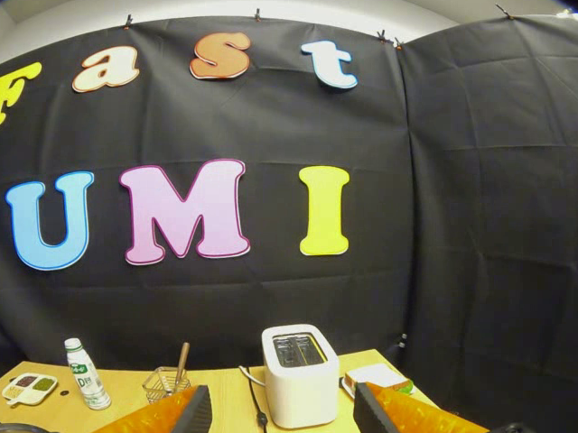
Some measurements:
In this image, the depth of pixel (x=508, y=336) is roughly 64.2cm.
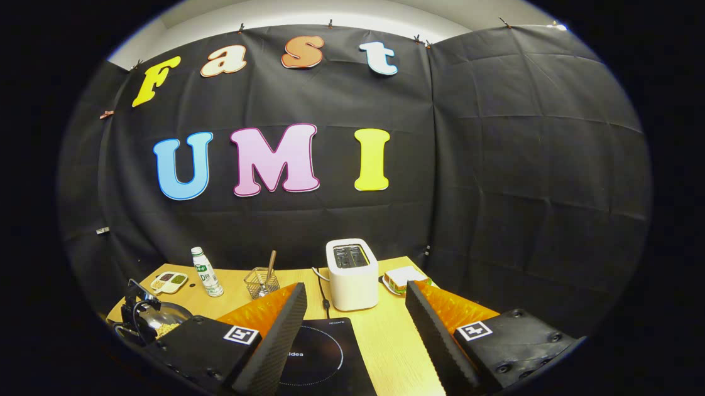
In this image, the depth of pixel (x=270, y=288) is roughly 53.0cm.
